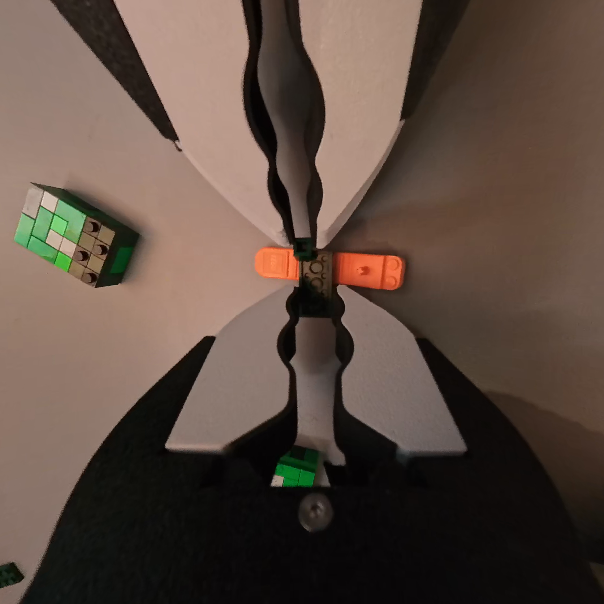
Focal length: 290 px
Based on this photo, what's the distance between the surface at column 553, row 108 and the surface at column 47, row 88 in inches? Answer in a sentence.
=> Between the surface at column 553, row 108 and the surface at column 47, row 88, the distance is 9 inches.
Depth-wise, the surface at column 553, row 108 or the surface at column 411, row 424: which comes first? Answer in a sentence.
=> Weighing the surface at column 553, row 108 against the surface at column 411, row 424 for camera distance, the nearer is the surface at column 411, row 424.
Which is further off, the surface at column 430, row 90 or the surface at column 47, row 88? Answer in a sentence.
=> Between the surface at column 430, row 90 and the surface at column 47, row 88, the greater distance from the camera belongs to the surface at column 47, row 88.
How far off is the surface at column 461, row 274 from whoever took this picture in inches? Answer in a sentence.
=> The distance between the lens and the surface at column 461, row 274 is 6 inches.
